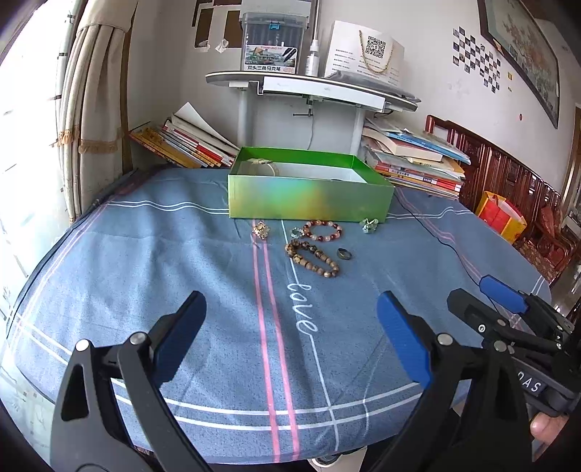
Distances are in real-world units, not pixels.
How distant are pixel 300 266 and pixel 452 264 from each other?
26.0cm

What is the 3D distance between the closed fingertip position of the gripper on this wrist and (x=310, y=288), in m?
0.121

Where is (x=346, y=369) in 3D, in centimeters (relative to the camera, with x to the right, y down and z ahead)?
(4.9, 12.1, 16.4)

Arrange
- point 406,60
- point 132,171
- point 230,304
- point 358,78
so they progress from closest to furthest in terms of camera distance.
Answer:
point 230,304 < point 358,78 < point 132,171 < point 406,60

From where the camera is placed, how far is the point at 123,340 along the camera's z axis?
0.150 m

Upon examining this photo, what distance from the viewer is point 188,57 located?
475 mm

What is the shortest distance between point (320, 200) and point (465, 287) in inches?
10.78

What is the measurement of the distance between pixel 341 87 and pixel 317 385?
46.0 centimetres

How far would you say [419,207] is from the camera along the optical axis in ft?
1.582

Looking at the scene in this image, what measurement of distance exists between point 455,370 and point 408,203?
1.672 feet

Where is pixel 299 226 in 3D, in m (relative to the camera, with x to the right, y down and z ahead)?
(0.014, -0.007, 0.354)

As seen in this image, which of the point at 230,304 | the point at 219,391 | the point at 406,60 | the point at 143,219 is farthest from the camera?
the point at 406,60

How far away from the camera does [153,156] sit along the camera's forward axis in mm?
545

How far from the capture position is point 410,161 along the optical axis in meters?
0.493

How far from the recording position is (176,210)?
35.4cm

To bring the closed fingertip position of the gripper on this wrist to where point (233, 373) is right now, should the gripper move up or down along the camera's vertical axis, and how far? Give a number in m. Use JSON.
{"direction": "down", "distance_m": 0.083}

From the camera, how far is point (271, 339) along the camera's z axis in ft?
0.607

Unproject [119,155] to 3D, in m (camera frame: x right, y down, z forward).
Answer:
(-0.398, -0.173, 0.384)

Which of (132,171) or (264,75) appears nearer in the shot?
(264,75)

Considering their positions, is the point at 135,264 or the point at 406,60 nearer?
the point at 135,264

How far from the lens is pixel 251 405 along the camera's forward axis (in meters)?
0.130

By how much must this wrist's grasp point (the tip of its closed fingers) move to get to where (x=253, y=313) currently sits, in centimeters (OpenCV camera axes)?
(-3.6, 4.7, 7.7)

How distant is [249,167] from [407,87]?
0.661 meters

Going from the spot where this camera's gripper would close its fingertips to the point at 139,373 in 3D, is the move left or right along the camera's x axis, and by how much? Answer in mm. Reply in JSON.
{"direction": "left", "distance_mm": 46}

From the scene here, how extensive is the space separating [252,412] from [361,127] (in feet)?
2.319

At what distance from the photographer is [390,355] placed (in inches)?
6.84

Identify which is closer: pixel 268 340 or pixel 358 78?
pixel 268 340
